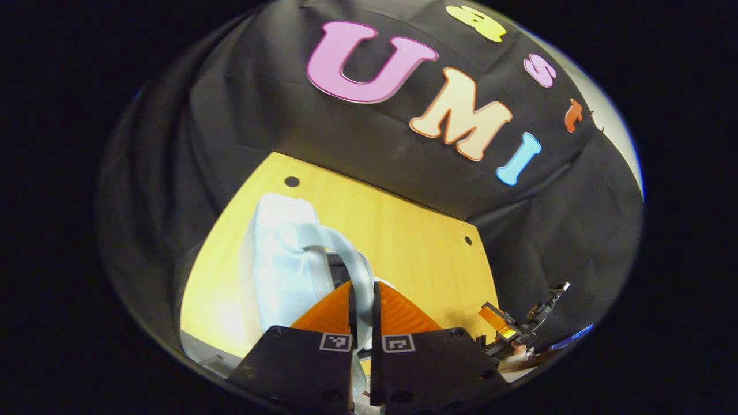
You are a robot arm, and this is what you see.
Q: Estimate the distance from the camera to the spot at (409, 199). In metres, please. Tell me briefly.
A: Depth: 0.818 m.
Q: Looking at this photo, what's the depth of the spot at (379, 135) (metres)? Tell me briefly.
A: Looks like 0.561 m.
Q: Check whether the distance from the camera to the spot at (337, 97) is below 0.28 m. Write 1 for yes and 0 for no.
A: 0
Q: Tell me if the spot at (299, 329) is beyond 0.1 m from the camera. Write 1 for yes and 0 for no.
A: 0
Q: Can you tell how far the spot at (222, 285) is from the camera (metres)? Tell me briefly.
A: Around 0.296 m.
